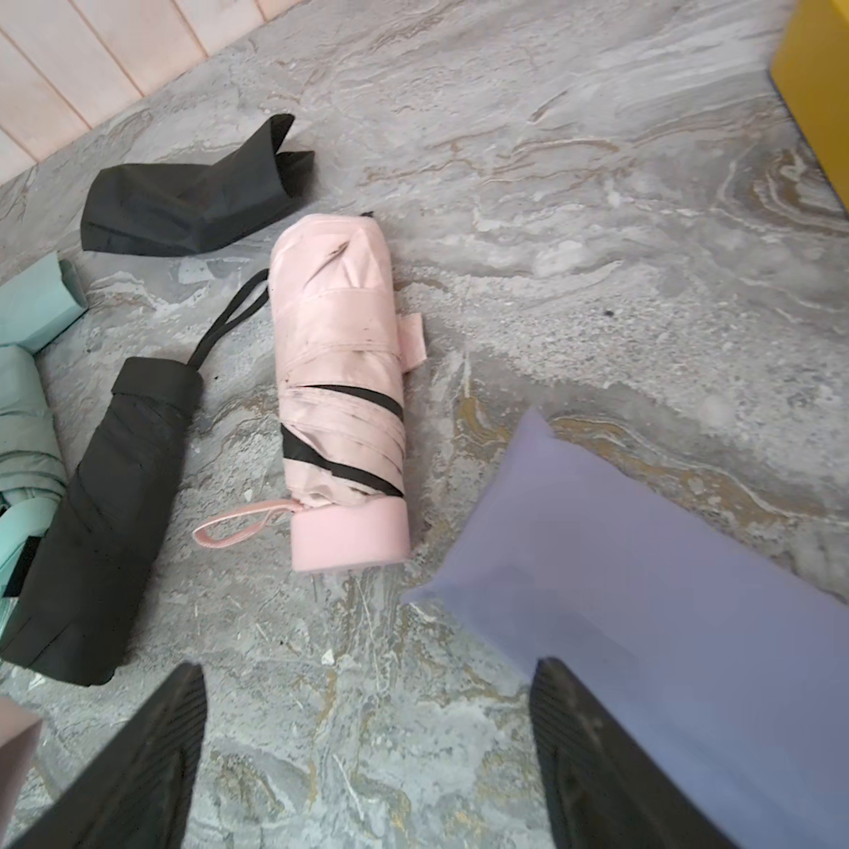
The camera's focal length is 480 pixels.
**Sideways distance, fingertips to the pink handle @ <283, 505>, in cm? A rough figure will do.**
left by 4

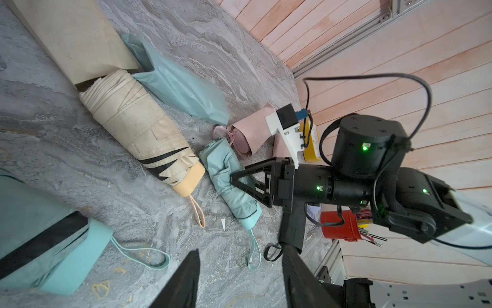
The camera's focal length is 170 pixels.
**Sideways distance, fingertips to the bare cream umbrella @ <118, 102>, in cm? A rough figure will do.**
left by 13

